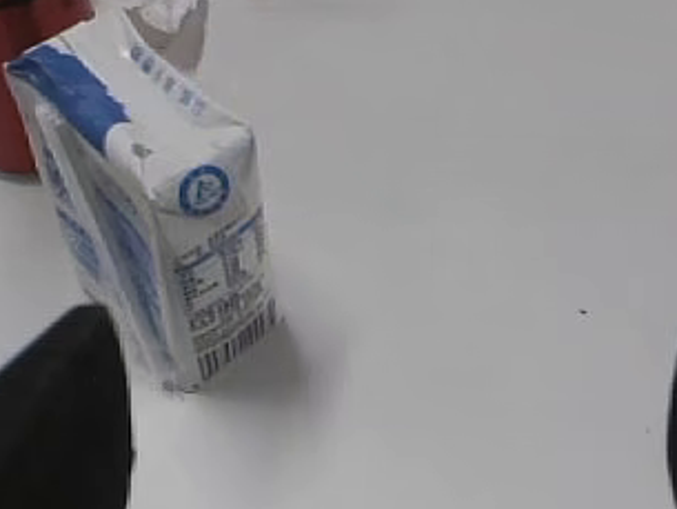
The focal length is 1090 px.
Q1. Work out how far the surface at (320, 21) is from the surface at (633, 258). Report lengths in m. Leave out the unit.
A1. 0.160

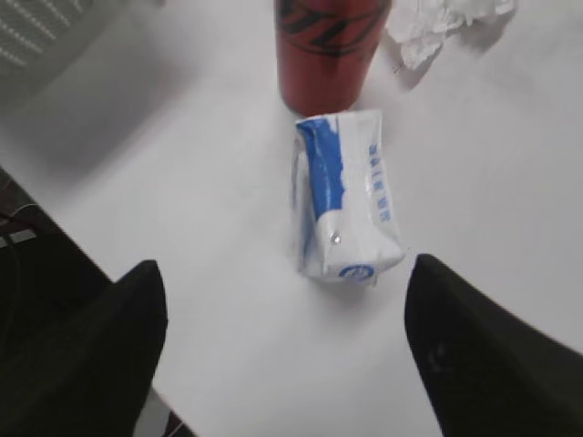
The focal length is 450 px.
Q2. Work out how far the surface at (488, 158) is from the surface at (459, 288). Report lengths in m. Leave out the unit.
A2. 0.212

